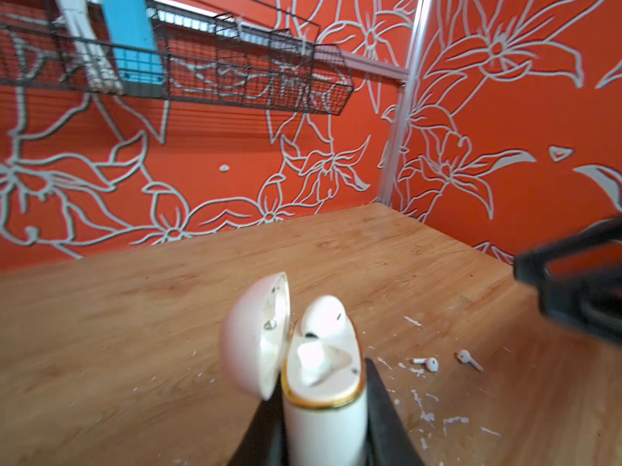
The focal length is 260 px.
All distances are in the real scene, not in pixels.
Question: What is the Euclidean distance between the spot at pixel 166,113 and the spot at pixel 463,14?
Answer: 780 millimetres

Question: Could you estimate how far the spot at pixel 297,201 is from the camera?
Answer: 767 millimetres

Question: Hey, which is nearer the camera, the spot at pixel 521,212 or the spot at pixel 150,354?
Answer: the spot at pixel 150,354

Question: Who is nearer to the camera, the spot at pixel 94,75 or the spot at pixel 132,237?
Answer: the spot at pixel 94,75

Question: How far off is the spot at pixel 94,75 from the spot at pixel 297,201?
Answer: 506 millimetres

Question: Quick one: depth of the spot at pixel 463,14?
Answer: 665 millimetres

Question: Give me the range from the camera to the spot at pixel 166,113.
Answer: 508 millimetres

